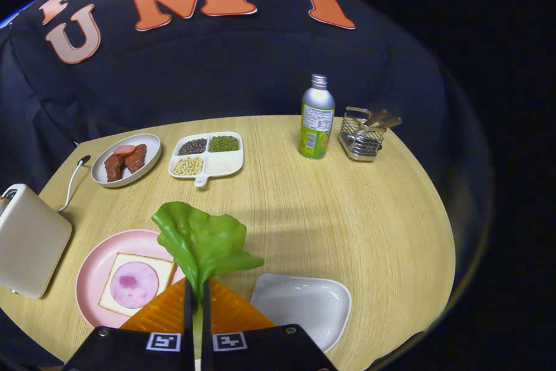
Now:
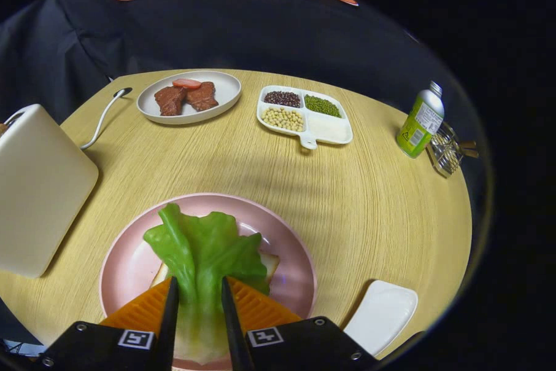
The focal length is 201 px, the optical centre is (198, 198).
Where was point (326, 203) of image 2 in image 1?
hidden
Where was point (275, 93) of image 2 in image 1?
[188, 143]
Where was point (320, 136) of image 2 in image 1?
[214, 172]
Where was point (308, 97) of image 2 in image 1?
[214, 139]
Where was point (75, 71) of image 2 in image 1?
[44, 138]
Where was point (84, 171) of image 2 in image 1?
[62, 227]
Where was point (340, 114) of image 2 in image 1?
[238, 146]
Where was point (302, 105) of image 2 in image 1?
[205, 149]
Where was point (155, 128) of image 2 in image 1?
[105, 191]
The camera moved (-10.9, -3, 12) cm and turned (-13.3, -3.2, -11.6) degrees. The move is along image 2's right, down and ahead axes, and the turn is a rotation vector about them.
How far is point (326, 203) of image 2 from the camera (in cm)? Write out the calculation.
In image 1: hidden, so can't triangulate
Depth ~ 20.9 cm
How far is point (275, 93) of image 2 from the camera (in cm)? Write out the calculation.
In image 1: (188, 143)
Lens distortion: too large to triangulate
Depth ~ 32.4 cm
